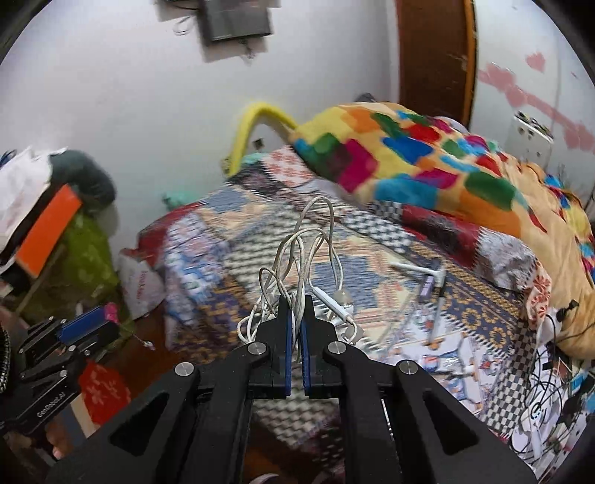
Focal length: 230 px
[request] I'm wondering how far the pen near column 437, row 316 is from point column 191, row 86.
1) 212.5cm
2) 128.5cm
[reply] 2
[request] depth of the pink wrapper near column 110, row 311
1) 14.9cm
2) 49.1cm
3) 27.1cm
[reply] 1
[request] What is the distance between the camera and the pen near column 437, row 316?
1) 15.8cm
2) 30.4cm
3) 8.3cm
[reply] 2
[request] Between point column 446, row 218 and the white razor near column 420, row 269, which is further from where the shot was taken?
1) point column 446, row 218
2) the white razor near column 420, row 269
[reply] 1
[request] Need depth of the purple stick near column 425, row 288 from the camera.
1) 19.7cm
2) 33.0cm
[reply] 2
[request] How much larger is the depth of point column 191, row 86 than that of point column 463, row 217?
1) 80.6cm
2) 44.5cm
3) 24.5cm
4) 13.5cm
[reply] 2
[request] Please tell me the depth of point column 439, row 137 as seen from the camera.
1) 67.1cm
2) 40.5cm
[reply] 1
[request] At what distance from the camera does point column 360, row 111 appear?
1) 207.5cm
2) 355.1cm
3) 121.2cm
4) 70.8cm
[reply] 4
